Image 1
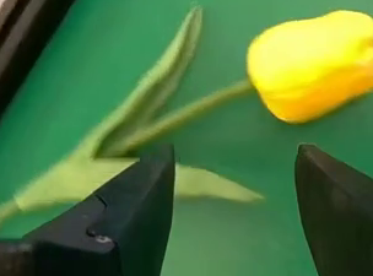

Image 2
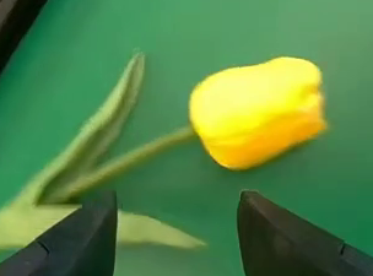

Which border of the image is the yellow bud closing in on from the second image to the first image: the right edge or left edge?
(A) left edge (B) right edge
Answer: B
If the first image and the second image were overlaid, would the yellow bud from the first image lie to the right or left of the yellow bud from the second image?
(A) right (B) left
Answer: A
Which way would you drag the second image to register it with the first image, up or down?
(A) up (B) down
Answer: A
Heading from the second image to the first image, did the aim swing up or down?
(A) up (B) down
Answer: B
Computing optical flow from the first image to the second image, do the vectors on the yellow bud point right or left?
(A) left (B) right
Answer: A
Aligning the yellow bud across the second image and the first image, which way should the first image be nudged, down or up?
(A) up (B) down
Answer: B
